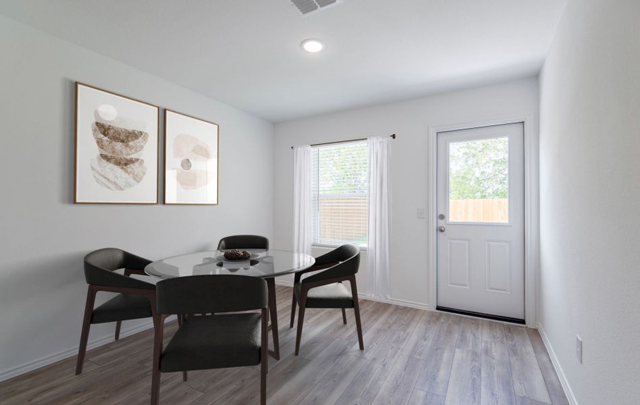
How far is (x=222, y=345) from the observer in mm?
1562

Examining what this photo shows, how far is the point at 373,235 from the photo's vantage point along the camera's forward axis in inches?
150

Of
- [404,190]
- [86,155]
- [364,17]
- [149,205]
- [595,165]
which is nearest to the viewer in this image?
[595,165]

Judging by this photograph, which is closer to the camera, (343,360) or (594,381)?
(594,381)

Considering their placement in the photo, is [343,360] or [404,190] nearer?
[343,360]

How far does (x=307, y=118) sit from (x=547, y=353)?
3.76 m

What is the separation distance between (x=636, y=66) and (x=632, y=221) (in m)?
0.56

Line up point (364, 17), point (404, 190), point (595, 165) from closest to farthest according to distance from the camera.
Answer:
point (595, 165) → point (364, 17) → point (404, 190)

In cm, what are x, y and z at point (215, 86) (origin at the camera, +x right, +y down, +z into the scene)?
(-114, -127, 327)

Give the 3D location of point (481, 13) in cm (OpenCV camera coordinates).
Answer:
(109, -128, 203)

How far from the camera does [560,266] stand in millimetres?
2158

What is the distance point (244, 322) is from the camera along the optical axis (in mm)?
1866

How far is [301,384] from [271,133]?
360 cm

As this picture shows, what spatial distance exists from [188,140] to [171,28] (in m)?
1.32

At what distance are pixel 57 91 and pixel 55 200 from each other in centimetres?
85

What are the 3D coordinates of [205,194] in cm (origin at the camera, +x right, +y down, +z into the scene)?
(-135, -10, 355)

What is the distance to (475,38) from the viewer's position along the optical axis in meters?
2.32

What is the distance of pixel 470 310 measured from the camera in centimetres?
336

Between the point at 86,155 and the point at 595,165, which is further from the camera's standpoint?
the point at 86,155

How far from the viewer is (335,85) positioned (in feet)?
10.6

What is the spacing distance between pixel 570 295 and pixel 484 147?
1834 mm

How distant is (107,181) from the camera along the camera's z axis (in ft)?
8.62

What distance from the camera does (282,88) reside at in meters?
3.33
